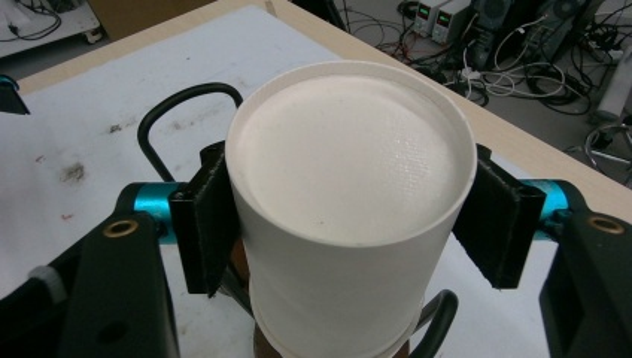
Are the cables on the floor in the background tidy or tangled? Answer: Tangled
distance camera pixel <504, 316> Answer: about 235 mm
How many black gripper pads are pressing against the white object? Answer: Two
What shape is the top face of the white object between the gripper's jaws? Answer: Round
